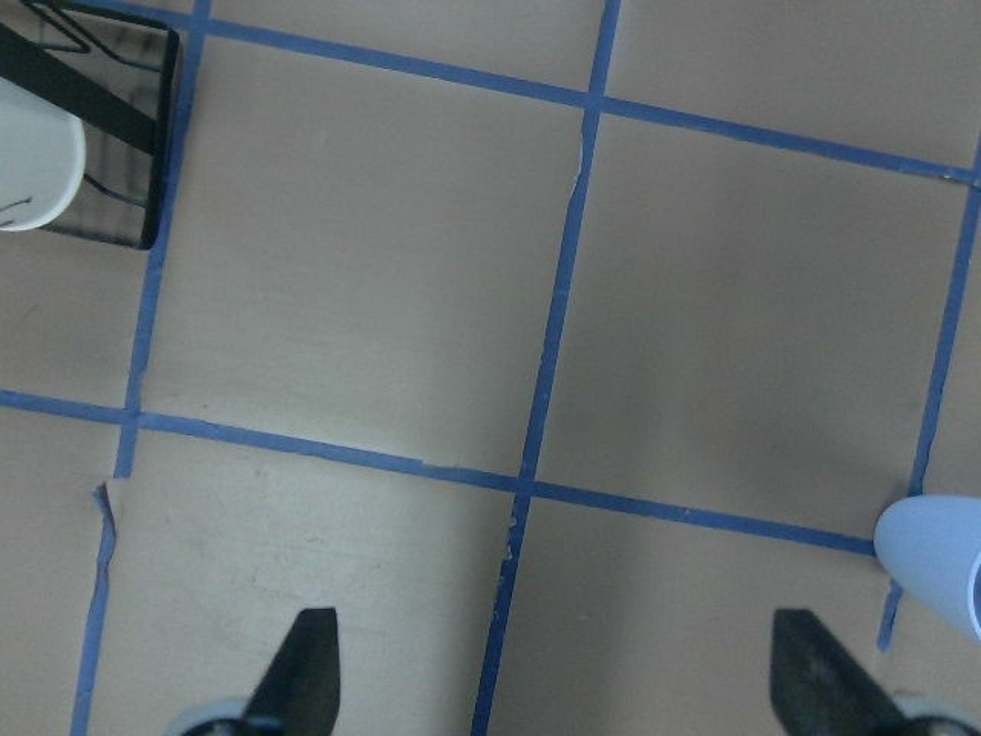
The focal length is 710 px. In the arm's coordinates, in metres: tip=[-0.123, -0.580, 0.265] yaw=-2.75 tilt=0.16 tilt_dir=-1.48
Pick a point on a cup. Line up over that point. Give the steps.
Cup: at (928, 535)
Going straight down, the gripper lands at: (499, 480)
Gap right in the image ≈ 0.230 m
Gap up in the image ≈ -0.030 m
Image right, in the arm's axes = (cos(yaw), sin(yaw)) = (cos(-2.75), sin(-2.75)) = (-0.924, -0.382)
Image up, in the arm's axes = (-sin(yaw), cos(yaw)) = (0.382, -0.924)
Move = gap right * image right + gap up * image up = 0.230 * (-0.924, -0.382) + (-0.030) * (0.382, -0.924) = (-0.224, -0.060) m
Goal = tip + move = (-0.123, -0.580) + (-0.224, -0.060) = (-0.347, -0.640) m
Distance to move = sqrt((-0.224)^2 + (-0.060)^2) = 0.232 m
Lined up before the move (within 0.02 m)? 0.232 >= 0.02, so no
